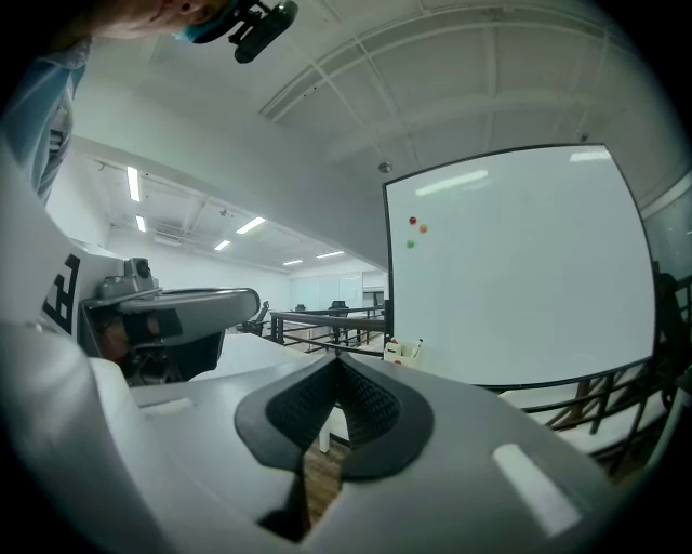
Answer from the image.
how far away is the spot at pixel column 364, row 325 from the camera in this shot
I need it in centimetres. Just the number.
115.2
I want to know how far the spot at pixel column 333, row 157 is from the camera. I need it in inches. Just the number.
97.5
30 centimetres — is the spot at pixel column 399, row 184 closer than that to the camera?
No.
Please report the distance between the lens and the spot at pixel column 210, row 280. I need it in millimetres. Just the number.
4675
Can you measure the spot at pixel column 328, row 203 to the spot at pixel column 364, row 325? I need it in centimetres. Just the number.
218.4
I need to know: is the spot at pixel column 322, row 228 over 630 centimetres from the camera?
No.
